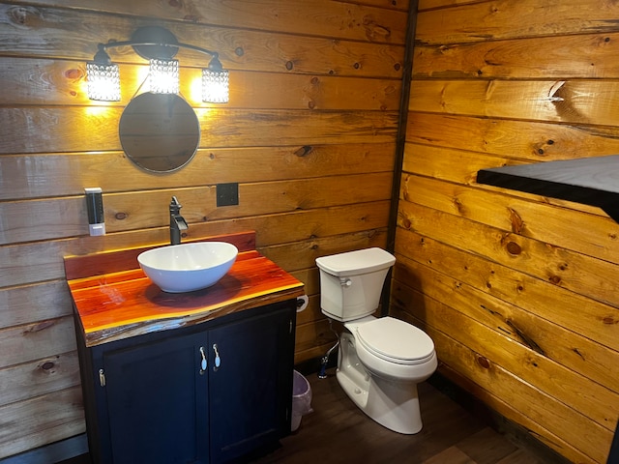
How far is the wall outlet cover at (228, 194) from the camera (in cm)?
222.3
